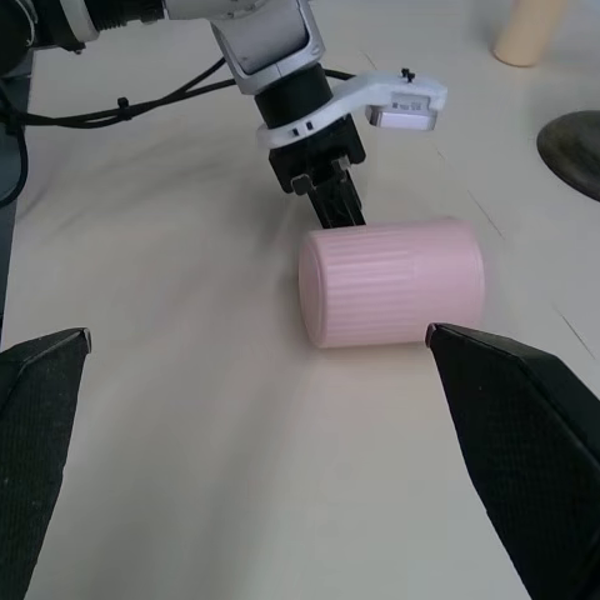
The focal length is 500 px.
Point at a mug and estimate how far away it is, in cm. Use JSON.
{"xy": [391, 280], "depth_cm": 27.4}
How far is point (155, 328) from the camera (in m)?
0.33
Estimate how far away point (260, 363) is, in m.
0.32
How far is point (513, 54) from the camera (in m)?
0.57
